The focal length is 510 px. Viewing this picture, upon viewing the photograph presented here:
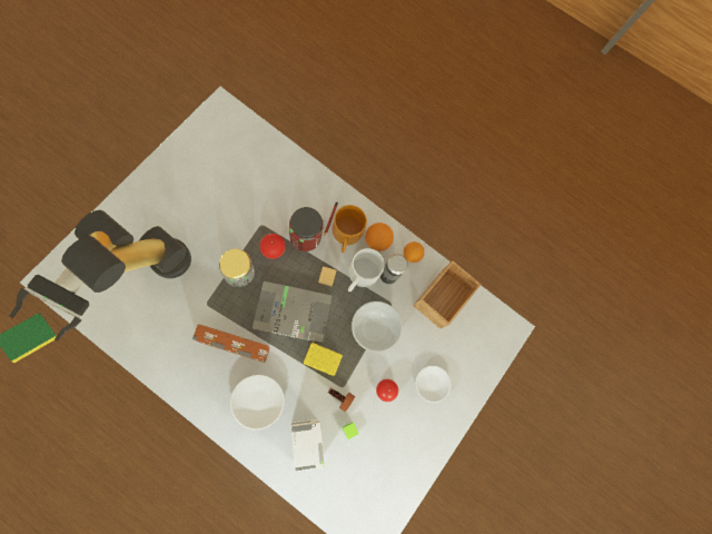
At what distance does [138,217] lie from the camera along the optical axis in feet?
4.53

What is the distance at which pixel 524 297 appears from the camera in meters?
2.41

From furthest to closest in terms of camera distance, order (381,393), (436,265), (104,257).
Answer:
(436,265), (381,393), (104,257)

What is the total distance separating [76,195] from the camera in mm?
2279

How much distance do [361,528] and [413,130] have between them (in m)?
1.89

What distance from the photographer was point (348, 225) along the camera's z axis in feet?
4.73

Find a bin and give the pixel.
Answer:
(446,295)

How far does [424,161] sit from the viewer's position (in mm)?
2523

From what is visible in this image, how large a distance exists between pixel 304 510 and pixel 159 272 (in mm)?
706

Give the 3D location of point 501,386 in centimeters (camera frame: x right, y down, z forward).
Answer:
(65.9, 54.3, 229.4)

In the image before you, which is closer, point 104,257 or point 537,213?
point 104,257

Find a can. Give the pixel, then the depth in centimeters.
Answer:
(394,268), 128.9 centimeters

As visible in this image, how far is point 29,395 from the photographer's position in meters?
2.06

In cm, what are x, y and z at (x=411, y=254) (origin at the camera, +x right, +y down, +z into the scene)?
(15.2, -3.5, 139.3)

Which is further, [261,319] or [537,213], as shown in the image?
[537,213]

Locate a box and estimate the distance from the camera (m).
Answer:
[307,445], 1.133 m

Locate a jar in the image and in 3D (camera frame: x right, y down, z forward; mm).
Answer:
(236,267), at (-301, 1, 1271)

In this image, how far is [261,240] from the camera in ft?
4.44

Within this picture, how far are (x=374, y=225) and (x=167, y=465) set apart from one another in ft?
4.60

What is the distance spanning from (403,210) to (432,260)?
1.03 meters

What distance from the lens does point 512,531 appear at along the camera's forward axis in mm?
2150
